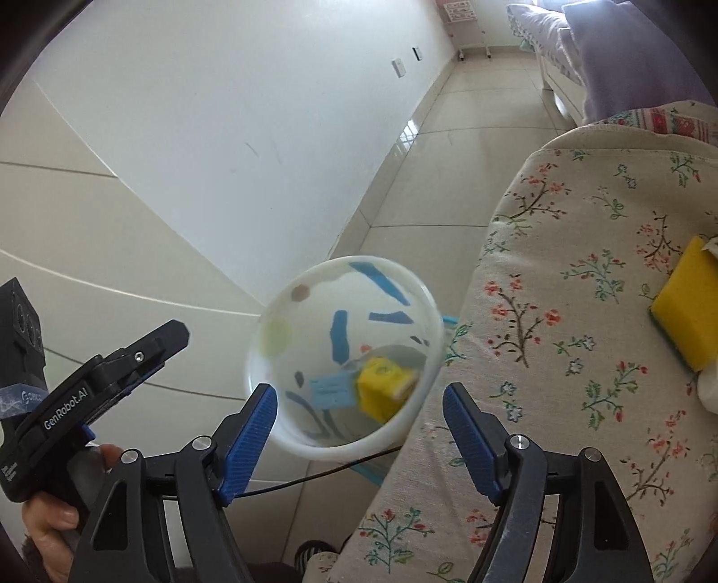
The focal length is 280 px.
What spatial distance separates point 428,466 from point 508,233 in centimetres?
17.0

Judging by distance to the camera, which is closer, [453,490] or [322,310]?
[453,490]

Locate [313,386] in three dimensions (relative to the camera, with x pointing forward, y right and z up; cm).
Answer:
(33.4, -6.0, -8.9)

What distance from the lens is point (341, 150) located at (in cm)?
63.7

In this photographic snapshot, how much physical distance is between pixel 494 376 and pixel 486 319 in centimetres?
3.7

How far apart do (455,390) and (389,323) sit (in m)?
0.232

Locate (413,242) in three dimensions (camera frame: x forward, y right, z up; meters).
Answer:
(0.677, 0.134, 0.185)

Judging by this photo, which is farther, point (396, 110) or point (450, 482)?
point (396, 110)

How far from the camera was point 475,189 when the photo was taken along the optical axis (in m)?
0.682

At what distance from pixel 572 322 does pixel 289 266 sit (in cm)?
52.2

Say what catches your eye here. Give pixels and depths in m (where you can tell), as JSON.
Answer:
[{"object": "wall", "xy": [224, 112], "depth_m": 0.356}, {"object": "yellow sponge", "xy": [686, 305]}, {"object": "light blue packet", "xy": [330, 388]}]

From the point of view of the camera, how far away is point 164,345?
5.07 inches

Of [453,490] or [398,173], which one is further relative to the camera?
[398,173]

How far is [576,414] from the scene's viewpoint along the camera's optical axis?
0.364 ft

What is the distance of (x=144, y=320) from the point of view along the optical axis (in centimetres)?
23.8

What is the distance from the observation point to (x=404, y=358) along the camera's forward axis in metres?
0.290

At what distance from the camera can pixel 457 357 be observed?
159mm

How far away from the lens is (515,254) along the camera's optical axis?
17.2 centimetres
